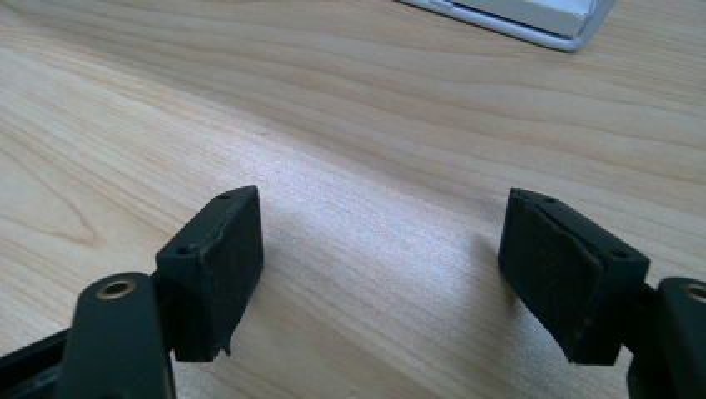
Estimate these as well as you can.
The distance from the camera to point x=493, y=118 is 13.1 cm.
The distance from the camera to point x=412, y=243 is 10.8 cm.
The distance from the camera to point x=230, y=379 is 9.0 cm.
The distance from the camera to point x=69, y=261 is 10.5 cm.
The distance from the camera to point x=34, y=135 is 12.7 cm.
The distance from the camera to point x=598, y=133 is 12.8 cm.
